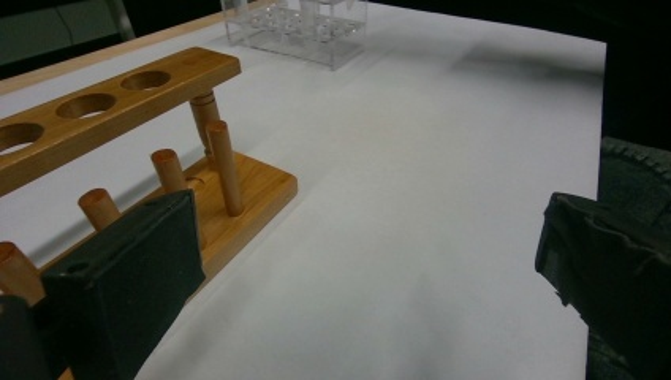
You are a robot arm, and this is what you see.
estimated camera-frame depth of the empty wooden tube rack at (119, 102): 0.148 m
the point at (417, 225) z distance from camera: 0.211 m
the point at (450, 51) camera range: 0.434 m
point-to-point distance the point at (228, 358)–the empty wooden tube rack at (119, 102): 0.122 m
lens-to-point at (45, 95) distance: 0.331 m
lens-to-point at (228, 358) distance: 0.151 m
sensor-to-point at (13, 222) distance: 0.210 m
